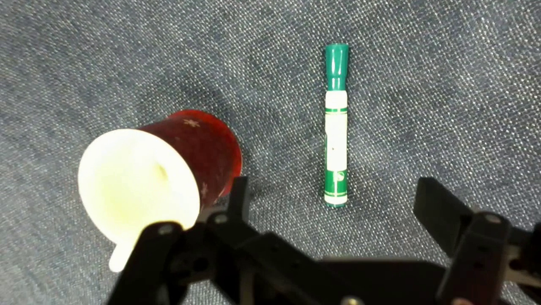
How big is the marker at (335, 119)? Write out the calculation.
True size ≈ 13.3 cm
Edge pixels: (335, 207), (336, 43)
Size in pixels = sqrt((336 - 335)^2 + (207 - 43)^2) = 164 px
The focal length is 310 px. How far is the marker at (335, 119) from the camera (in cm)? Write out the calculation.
Distance from the camera = focal length * true size / size in pixels = 310 * 13.3 / 164 = 25.1 cm
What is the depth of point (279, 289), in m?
0.082
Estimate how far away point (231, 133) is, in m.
0.277
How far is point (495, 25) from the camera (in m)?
0.215
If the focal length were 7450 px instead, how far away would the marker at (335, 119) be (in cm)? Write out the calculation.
Distance from the camera = focal length * true size / size in pixels = 7450 * 13.3 / 164 = 604.2 cm
